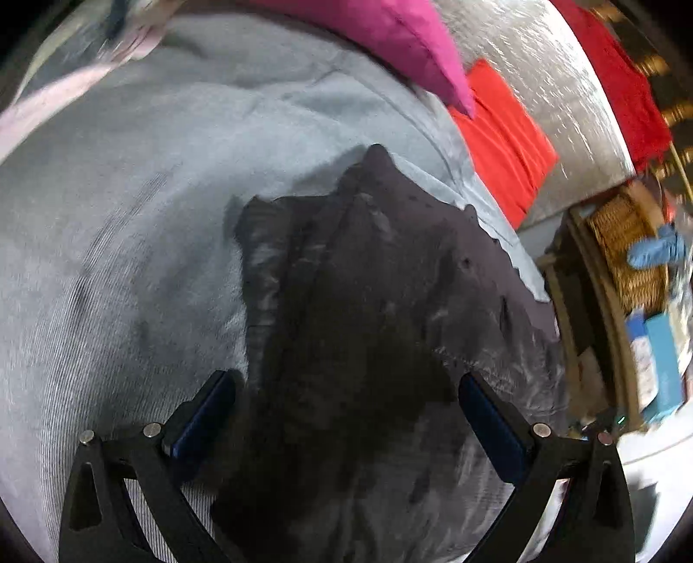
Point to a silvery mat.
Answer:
(550, 78)

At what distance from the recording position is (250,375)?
0.110 metres

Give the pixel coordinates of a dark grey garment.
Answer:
(355, 303)

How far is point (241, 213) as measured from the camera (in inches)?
5.18

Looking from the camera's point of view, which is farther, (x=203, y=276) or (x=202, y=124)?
(x=202, y=124)

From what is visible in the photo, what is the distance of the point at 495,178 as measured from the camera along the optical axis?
0.528 m

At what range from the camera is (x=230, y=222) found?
0.415ft

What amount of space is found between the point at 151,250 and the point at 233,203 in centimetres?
5.3

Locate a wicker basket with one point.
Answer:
(624, 244)

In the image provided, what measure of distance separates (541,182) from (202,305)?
2.910 ft

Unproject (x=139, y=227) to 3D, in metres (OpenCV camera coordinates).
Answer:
(-0.097, -0.032, 0.095)

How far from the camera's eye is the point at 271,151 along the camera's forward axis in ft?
0.522

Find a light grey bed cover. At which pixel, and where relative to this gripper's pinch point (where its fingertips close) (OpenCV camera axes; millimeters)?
(129, 216), offset (-104, -73, -38)

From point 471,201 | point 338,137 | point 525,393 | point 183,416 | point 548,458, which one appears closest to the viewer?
point 548,458

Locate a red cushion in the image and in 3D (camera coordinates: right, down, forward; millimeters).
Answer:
[502, 138], at (397, -399, 500)

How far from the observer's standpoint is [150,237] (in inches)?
3.82

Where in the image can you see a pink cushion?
(390, 39)

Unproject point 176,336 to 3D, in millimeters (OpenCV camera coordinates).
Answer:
(-70, 17, 94)

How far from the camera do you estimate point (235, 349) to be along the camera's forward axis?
11.0 cm

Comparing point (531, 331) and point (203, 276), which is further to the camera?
point (531, 331)

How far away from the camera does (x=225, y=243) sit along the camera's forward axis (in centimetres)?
12.2

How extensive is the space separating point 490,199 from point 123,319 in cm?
59.4

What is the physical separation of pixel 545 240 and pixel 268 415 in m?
1.230
